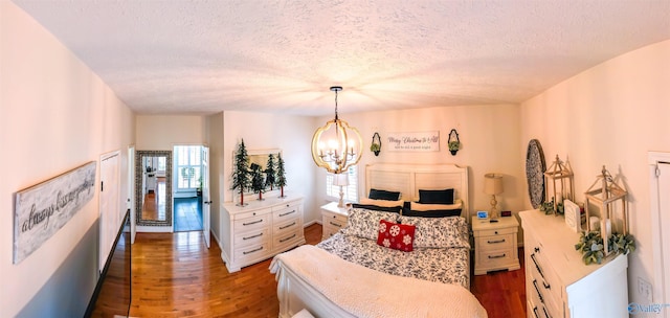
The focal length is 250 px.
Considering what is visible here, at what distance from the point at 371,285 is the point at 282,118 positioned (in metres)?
3.56

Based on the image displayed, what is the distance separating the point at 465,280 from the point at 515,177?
7.40 ft

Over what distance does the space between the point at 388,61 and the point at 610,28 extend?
3.59 feet

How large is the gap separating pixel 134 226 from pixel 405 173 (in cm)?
528

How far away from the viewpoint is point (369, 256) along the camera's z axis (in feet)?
9.54

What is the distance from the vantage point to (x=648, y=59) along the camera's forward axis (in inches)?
56.1

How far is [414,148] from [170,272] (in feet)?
13.8

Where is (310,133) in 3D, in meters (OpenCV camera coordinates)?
(-0.53, -0.56, 5.52)

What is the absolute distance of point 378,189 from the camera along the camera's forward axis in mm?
4590

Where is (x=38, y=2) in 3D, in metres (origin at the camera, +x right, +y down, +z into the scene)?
(-1.17, -0.62, 1.00)

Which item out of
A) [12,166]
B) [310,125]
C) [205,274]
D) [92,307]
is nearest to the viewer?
[12,166]

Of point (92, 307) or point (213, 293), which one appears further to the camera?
point (213, 293)

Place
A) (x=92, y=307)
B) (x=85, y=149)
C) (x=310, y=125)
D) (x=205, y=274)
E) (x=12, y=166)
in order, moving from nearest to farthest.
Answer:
(x=12, y=166)
(x=92, y=307)
(x=85, y=149)
(x=205, y=274)
(x=310, y=125)

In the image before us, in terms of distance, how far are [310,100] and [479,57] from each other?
2.02 meters

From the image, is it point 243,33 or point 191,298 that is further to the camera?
point 191,298

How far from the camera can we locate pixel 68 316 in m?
1.65

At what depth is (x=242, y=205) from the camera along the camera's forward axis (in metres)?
4.05

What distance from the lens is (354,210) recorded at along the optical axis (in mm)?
3742

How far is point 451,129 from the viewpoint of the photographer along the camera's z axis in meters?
4.10

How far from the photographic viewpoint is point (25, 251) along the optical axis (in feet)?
3.70

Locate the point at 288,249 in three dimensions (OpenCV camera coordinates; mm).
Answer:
(-804, 1563, 4395)

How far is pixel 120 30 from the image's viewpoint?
1238 mm

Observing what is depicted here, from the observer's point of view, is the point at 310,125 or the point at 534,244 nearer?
the point at 534,244
